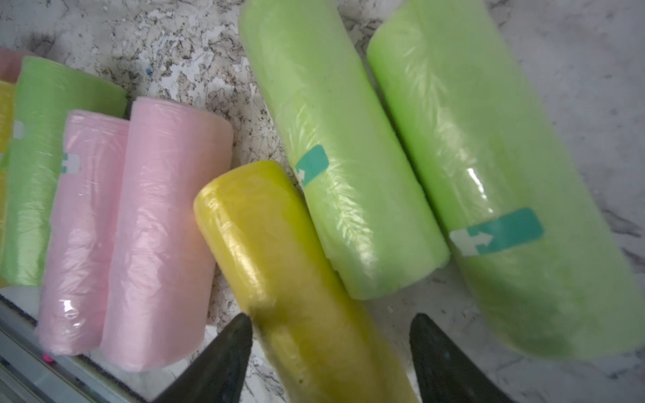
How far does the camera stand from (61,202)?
0.12 metres

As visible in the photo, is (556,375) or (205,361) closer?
(205,361)

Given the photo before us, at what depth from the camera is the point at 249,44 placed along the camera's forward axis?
105 millimetres

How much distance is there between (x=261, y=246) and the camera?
0.09 m

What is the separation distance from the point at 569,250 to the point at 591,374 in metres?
0.08

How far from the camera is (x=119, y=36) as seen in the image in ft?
0.58

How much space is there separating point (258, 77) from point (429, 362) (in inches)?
5.14

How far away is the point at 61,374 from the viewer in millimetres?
187

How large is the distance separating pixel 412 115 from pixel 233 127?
0.375 ft

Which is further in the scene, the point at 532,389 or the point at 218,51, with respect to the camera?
the point at 218,51

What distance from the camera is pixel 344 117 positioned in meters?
0.09

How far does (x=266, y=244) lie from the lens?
0.09m

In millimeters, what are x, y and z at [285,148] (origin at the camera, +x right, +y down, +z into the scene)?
(-18, -22, 104)

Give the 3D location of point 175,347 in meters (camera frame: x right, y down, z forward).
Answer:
(-0.081, 0.075, 0.123)

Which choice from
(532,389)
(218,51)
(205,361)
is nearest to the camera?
(205,361)

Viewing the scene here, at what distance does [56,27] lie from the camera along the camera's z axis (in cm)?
19.3

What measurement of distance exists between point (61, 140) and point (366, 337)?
0.20m
